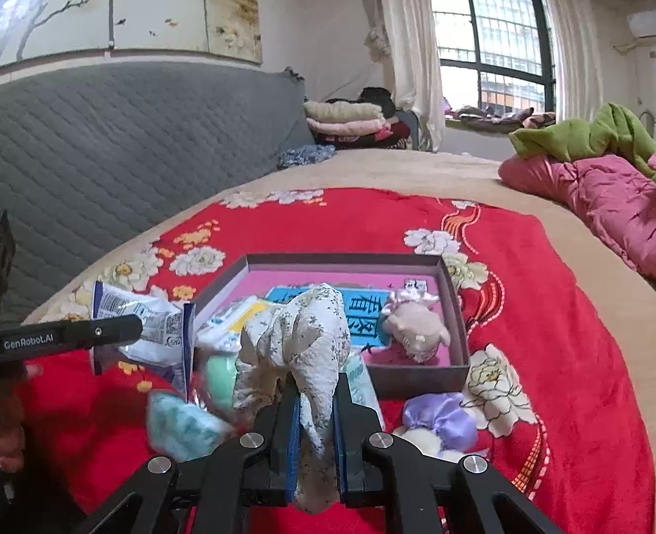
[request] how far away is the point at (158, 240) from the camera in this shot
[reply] 59.7 cm
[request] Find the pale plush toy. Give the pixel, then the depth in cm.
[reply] (415, 327), 25.3 cm
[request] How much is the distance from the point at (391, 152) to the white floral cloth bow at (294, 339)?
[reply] 173.7 cm
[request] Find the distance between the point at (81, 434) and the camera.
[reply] 19.1 cm
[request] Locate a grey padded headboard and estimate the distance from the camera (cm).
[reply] (79, 153), 52.5 cm
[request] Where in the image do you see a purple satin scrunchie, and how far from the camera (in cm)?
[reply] (442, 418), 18.4 cm
